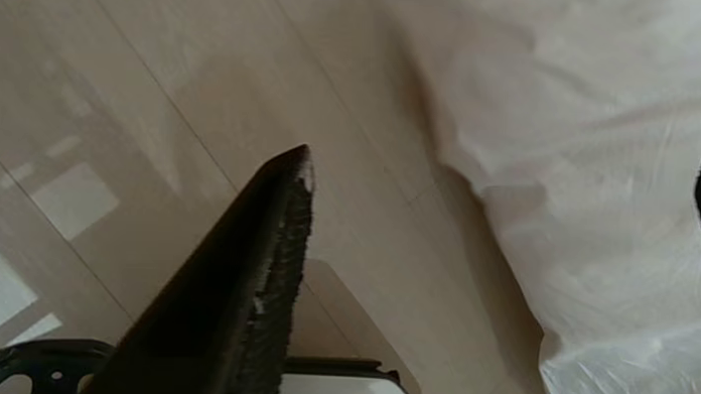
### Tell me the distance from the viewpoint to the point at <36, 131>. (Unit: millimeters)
857

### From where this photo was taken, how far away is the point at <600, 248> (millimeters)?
637

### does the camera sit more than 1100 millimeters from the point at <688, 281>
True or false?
false

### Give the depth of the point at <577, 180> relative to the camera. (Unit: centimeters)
62.2

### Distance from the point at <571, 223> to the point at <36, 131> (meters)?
0.645

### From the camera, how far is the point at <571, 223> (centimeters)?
64.8

